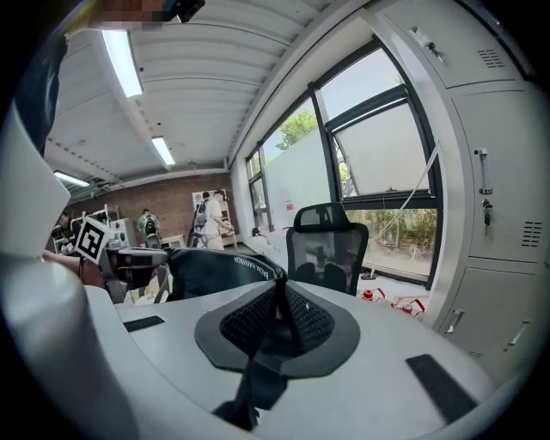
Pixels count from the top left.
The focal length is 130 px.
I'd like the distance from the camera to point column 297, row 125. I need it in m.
1.58
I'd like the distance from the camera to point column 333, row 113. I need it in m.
1.11
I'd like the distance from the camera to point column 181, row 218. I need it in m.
3.37
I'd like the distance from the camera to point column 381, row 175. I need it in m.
0.99
